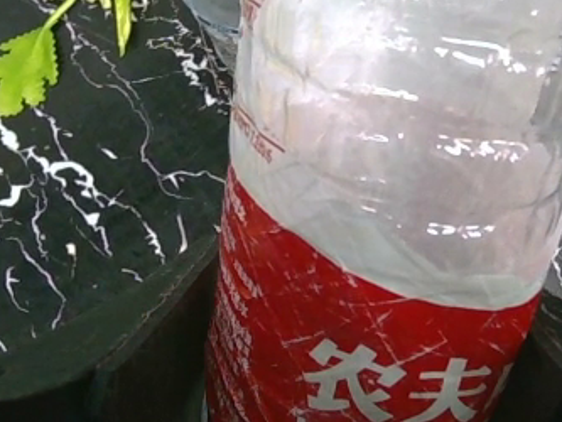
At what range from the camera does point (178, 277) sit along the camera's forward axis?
118 millimetres

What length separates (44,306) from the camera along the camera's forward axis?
399mm

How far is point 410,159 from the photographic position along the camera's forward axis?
0.073 m

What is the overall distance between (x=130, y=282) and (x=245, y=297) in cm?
31.4

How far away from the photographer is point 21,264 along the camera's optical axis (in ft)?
1.319

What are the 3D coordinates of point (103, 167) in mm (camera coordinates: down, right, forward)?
(-26, -104, 403)

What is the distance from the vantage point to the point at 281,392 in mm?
94

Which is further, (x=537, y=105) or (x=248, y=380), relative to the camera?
(x=248, y=380)

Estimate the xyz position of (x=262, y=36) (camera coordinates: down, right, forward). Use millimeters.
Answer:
(-20, -2, 77)

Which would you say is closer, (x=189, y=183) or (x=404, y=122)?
(x=404, y=122)

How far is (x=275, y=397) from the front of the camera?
0.312 feet

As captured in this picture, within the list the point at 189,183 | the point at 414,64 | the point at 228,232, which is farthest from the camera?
the point at 189,183

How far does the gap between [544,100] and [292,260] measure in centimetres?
3.6

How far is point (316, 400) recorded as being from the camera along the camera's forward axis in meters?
0.091

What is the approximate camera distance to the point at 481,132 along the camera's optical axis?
0.234 feet

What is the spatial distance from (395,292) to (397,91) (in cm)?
2.5

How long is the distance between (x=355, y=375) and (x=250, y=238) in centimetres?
2.2

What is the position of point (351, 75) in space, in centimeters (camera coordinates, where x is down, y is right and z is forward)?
(-1.5, 0.8, 7.2)

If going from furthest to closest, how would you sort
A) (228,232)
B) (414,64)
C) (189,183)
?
1. (189,183)
2. (228,232)
3. (414,64)

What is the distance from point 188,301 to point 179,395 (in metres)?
0.015

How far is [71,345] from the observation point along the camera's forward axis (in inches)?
3.53

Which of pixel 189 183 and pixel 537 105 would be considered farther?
pixel 189 183
